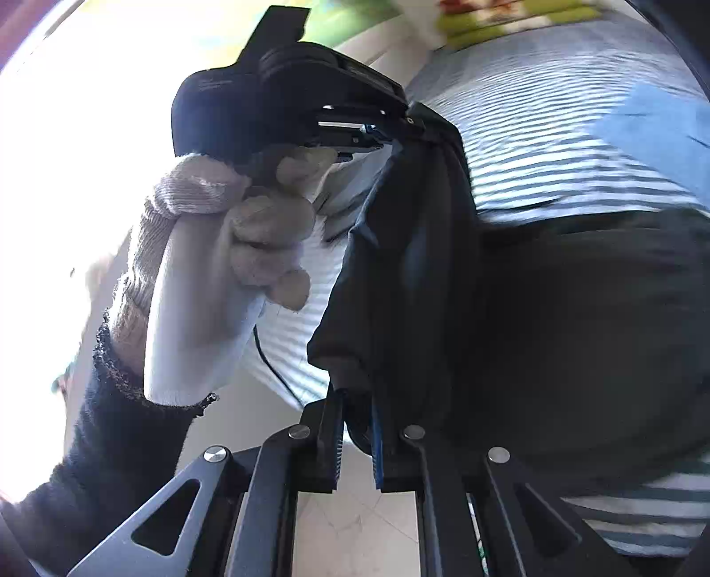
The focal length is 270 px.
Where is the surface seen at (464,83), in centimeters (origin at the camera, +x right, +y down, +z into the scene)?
(32.6, -65.7, 55.4)

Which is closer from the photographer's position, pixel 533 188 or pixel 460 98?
pixel 533 188

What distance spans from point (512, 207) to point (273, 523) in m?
0.362

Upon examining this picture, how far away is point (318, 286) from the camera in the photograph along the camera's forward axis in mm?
529

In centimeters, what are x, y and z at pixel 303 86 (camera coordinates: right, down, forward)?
(-2.0, -8.5, 7.9)

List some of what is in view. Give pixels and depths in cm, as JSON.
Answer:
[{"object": "dark pants", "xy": [554, 319], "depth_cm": 18.4}]

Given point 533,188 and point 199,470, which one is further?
point 533,188

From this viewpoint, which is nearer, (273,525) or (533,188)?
(273,525)

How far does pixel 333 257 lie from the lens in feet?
1.780

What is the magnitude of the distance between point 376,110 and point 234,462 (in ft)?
0.514

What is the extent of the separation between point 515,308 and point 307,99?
0.229 m

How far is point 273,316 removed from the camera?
2.035 ft

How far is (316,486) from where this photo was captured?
0.062 meters

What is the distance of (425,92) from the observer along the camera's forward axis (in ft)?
2.362

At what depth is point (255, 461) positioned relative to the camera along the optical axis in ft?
0.211

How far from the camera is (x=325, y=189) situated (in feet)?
2.086

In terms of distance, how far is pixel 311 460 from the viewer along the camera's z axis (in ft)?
0.222

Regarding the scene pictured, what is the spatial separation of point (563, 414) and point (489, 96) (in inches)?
25.81
